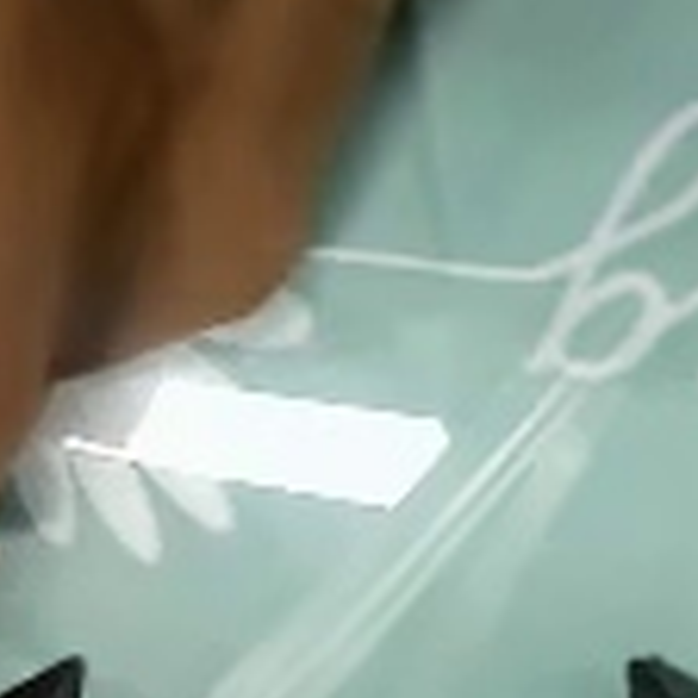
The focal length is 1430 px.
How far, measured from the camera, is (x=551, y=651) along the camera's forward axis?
8.60 inches

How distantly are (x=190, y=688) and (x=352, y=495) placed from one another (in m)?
0.072

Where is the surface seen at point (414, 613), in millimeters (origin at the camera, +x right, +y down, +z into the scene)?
(11, 43, 231)

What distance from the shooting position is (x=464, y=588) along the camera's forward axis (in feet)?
0.729

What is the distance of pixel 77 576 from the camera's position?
27.4 centimetres

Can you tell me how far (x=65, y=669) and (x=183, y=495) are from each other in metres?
0.063

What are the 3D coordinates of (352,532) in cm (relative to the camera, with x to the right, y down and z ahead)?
(0.0, 3.0, 22.9)

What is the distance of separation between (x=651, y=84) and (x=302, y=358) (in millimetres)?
72

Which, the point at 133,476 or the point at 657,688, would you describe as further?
the point at 133,476

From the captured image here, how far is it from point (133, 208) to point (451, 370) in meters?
0.051

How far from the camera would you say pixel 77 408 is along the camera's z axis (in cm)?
24.9

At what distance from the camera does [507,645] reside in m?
0.223

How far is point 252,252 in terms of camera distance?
0.669 ft

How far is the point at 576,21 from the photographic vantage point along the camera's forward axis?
0.170 m

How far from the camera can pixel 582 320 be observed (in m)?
0.188

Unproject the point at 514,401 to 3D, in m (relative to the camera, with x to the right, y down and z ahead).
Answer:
(0.023, 0.007, 0.200)

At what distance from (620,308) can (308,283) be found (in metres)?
0.048

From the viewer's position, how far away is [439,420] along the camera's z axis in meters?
0.209
